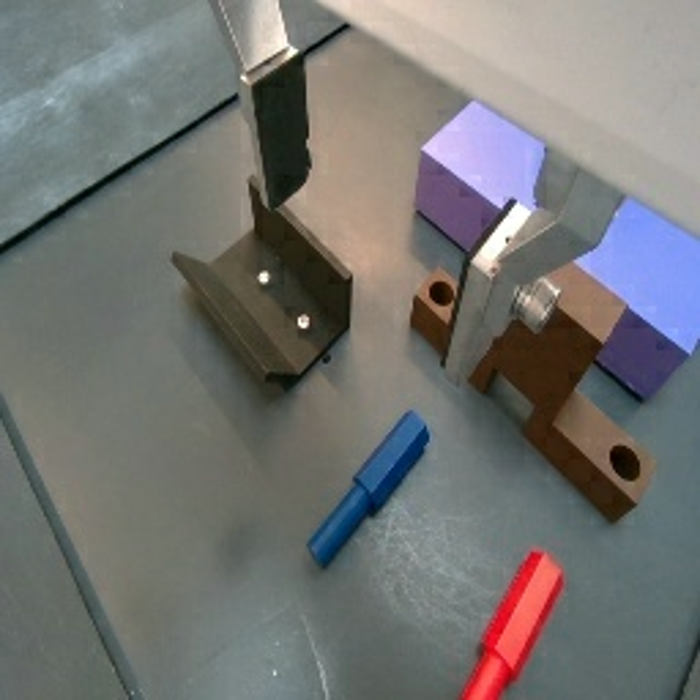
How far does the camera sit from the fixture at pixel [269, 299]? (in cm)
35.7 centimetres
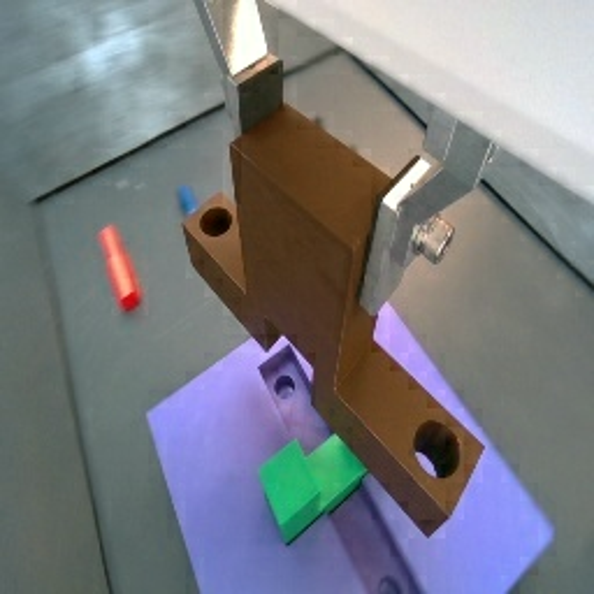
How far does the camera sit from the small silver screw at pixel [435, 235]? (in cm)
11.3 centimetres
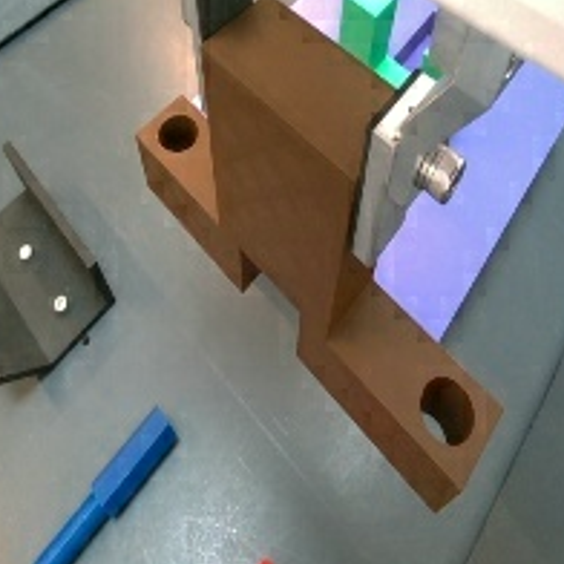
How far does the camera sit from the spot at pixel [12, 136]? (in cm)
40.3 centimetres
